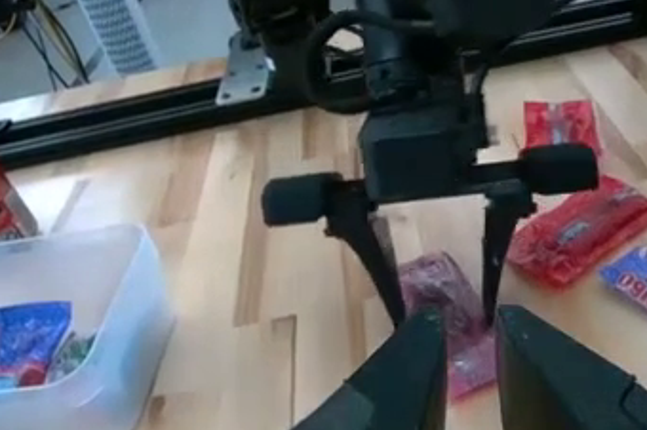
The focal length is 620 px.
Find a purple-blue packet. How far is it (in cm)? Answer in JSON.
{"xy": [10, 337], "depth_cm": 38.3}
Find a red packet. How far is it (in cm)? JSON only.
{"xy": [568, 238], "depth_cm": 40.5}
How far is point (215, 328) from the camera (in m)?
0.402
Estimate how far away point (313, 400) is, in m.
0.346
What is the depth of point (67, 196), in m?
0.559
